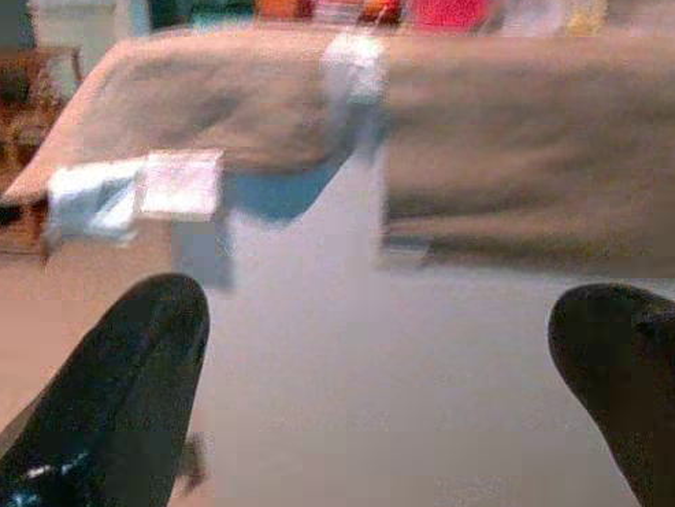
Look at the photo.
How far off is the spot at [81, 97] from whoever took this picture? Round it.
0.46 m.

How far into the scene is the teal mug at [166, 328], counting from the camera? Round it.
I can't answer that: there isn't a teal mug in the photo.

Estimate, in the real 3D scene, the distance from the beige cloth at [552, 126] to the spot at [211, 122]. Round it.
0.27 m.

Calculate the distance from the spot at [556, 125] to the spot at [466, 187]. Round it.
0.08 m.

